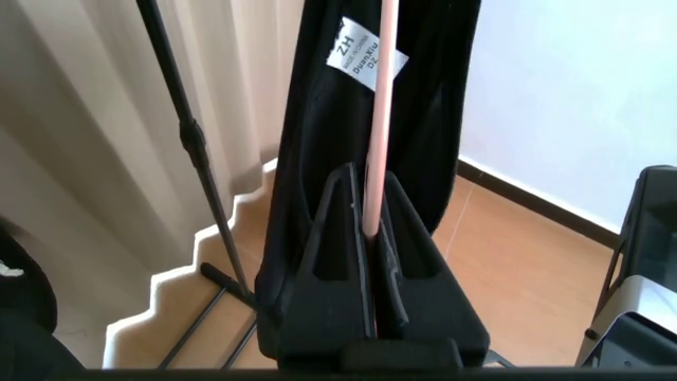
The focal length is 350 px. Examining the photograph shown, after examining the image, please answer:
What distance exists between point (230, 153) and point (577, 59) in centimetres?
111.4

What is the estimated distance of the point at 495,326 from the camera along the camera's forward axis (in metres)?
1.189

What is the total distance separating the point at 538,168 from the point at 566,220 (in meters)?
0.275

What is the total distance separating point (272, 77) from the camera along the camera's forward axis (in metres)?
1.102

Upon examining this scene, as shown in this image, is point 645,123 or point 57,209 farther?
point 645,123

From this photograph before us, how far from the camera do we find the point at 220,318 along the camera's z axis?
111.5cm

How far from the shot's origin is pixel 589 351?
1.198 feet

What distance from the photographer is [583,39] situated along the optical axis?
0.983 meters

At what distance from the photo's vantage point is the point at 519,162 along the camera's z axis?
1.379 metres

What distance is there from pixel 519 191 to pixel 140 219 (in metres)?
1.408

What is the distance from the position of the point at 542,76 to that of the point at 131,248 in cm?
137.6

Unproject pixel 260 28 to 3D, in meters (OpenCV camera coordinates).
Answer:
(-0.205, -0.430, 0.913)

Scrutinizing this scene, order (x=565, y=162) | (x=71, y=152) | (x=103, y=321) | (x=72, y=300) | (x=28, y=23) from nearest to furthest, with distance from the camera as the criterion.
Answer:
(x=28, y=23)
(x=71, y=152)
(x=72, y=300)
(x=103, y=321)
(x=565, y=162)

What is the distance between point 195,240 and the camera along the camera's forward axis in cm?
124.2

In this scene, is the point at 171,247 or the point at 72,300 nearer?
the point at 72,300

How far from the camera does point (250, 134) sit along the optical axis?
3.665ft

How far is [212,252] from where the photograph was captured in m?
1.236

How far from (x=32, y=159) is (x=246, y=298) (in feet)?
2.331

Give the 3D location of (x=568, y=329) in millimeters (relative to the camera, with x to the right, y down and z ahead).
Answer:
(813, 495, 1204)

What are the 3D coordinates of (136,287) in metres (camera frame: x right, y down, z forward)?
(-0.613, 0.298, 1.040)

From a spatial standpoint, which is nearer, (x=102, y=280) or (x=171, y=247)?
(x=102, y=280)

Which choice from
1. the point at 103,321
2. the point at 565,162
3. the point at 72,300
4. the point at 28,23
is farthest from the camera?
the point at 565,162

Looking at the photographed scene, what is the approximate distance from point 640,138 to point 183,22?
4.406 ft
